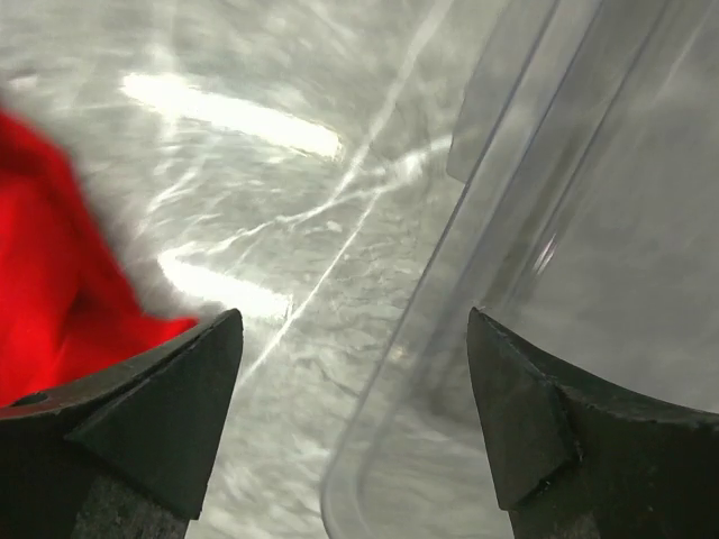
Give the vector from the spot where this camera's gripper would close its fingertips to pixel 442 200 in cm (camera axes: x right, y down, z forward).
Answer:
(4.6, -5.5, 9.6)

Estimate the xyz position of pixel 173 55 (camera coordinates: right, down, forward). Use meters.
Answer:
(-0.110, -0.119, 0.247)

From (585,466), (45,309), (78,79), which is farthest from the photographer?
(78,79)

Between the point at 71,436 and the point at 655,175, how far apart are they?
267 millimetres

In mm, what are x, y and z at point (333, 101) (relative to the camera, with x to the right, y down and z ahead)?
(-19, -91, 242)

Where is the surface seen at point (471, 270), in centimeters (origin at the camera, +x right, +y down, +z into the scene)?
(5.8, 0.2, 25.0)

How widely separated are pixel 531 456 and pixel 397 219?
17.3 centimetres

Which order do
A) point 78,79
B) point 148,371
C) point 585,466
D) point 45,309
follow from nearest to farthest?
point 585,466 < point 148,371 < point 45,309 < point 78,79

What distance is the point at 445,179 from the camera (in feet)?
0.796

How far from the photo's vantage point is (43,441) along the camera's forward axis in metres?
0.060

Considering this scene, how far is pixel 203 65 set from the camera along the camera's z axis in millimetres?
246

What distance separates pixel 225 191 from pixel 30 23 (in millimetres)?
147

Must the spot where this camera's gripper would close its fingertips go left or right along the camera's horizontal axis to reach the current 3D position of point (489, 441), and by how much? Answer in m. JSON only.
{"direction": "right", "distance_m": 0.039}

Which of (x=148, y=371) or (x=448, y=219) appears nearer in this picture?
(x=148, y=371)

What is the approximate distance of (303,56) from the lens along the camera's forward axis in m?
0.240

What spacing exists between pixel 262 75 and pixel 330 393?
0.189 m

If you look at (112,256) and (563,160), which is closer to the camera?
(563,160)

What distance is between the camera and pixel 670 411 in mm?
69

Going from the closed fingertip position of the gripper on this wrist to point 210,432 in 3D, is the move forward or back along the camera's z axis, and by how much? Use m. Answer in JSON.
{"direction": "back", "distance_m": 0.027}

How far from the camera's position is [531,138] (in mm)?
234

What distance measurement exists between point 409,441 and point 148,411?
0.694 feet

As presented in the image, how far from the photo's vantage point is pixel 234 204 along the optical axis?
0.846ft

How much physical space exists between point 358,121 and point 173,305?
0.519 ft

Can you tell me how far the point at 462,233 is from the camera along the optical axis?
0.247m

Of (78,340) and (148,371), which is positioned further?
(78,340)

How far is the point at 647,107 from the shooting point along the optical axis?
22.6 cm

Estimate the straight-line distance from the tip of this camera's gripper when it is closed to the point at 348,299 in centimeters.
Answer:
11.1
